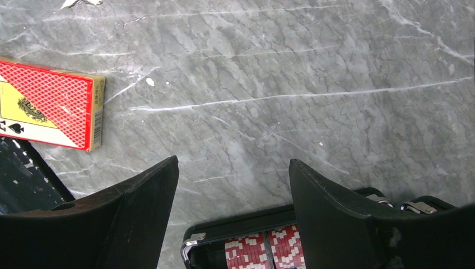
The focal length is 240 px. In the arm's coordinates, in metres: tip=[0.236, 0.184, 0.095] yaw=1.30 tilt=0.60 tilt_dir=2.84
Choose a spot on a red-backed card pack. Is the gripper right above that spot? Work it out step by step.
Red-backed card pack: pixel (47, 106)
Where the gripper would land: (234, 128)
Gap right in the picture: about -0.155 m
Gap up in the picture: about 0.025 m
Picture right, in the arm's axes = (cos(yaw), sin(yaw)) = (cos(1.30), sin(1.30)) = (0.267, 0.964)
Picture up, in the arm's axes = (-sin(yaw), cos(yaw)) = (-0.964, 0.267)
Move = gap right * picture right + gap up * picture up = -0.155 * (0.267, 0.964) + 0.025 * (-0.964, 0.267) = (-0.065, -0.143) m
Target = tip + move = (0.236, 0.184) + (-0.065, -0.143) = (0.171, 0.041) m
Length of the move = sqrt((-0.065)^2 + (-0.143)^2) = 0.157 m
Lined up (within 0.02 m)? 0.157 >= 0.02, so no
